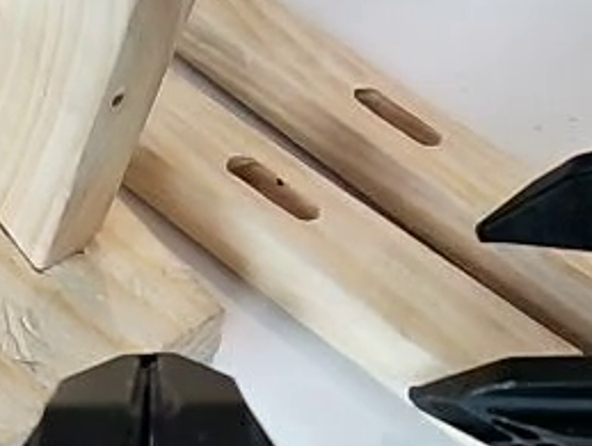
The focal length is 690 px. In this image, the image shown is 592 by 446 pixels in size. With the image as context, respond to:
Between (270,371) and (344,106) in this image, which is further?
(344,106)

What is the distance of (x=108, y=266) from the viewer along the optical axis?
0.552ft

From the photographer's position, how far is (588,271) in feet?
0.717

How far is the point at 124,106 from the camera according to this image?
0.471ft

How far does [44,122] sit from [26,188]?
0.060 feet

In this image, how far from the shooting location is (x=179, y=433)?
2.77 inches

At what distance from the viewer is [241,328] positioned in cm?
19.5

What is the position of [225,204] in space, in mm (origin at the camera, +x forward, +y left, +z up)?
(200, 20, 5)

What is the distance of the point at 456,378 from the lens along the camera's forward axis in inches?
6.44

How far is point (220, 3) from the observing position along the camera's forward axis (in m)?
0.269

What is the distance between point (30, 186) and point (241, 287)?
73 mm

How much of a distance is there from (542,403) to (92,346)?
94 mm

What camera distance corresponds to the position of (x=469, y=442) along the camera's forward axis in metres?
0.186

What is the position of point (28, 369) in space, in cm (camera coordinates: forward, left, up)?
(14.0, 5.7, -3.1)

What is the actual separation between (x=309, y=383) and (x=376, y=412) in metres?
0.019

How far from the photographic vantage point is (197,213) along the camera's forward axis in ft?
0.663

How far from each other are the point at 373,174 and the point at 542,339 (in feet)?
0.236

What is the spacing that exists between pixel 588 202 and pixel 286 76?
0.102 metres

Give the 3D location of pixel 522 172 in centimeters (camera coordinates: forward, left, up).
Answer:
(24.3, -6.8, 1.4)
